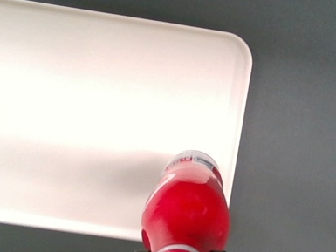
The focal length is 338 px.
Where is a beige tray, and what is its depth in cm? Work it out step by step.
Position in the image: (45, 101)
Edge pixels: (56, 229), (90, 11)
Size in pixels = sqrt((90 - 56)**2 + (229 - 11)**2) = 221 px
Real size ~ 26.4 cm
Depth = focal length * real size / size in pixels = 338 * 26.4 / 221 = 40.4 cm
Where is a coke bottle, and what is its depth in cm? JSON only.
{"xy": [182, 215], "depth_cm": 16.8}
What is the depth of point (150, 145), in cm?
40.7
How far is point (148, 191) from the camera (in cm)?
41.6
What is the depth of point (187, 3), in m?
0.39
